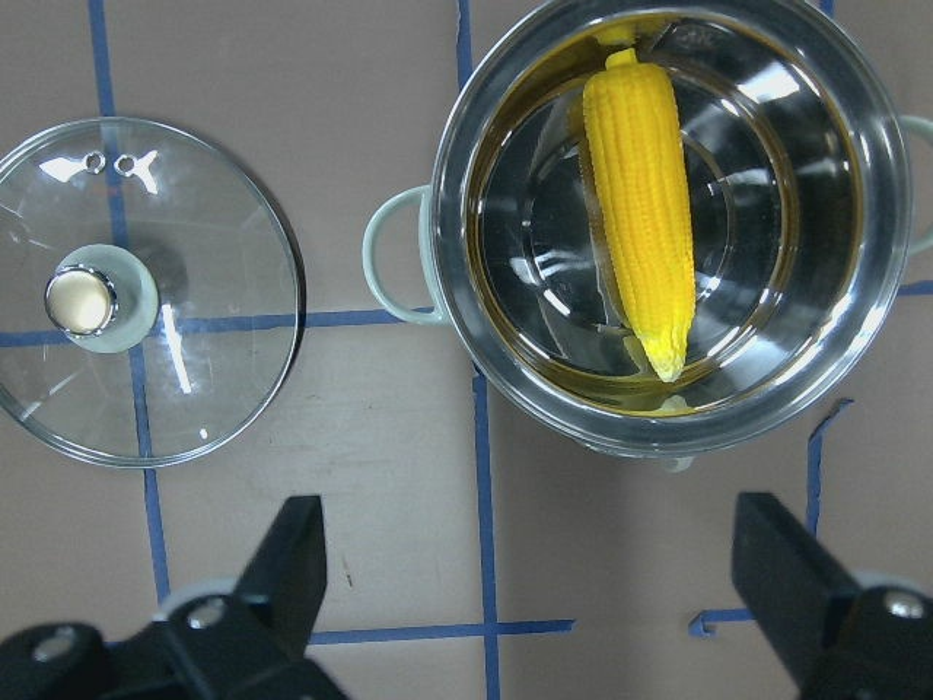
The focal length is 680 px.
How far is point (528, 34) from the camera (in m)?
0.325
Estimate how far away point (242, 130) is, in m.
0.453
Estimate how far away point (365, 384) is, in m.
0.478
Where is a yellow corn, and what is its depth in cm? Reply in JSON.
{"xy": [642, 204], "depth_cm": 37.2}
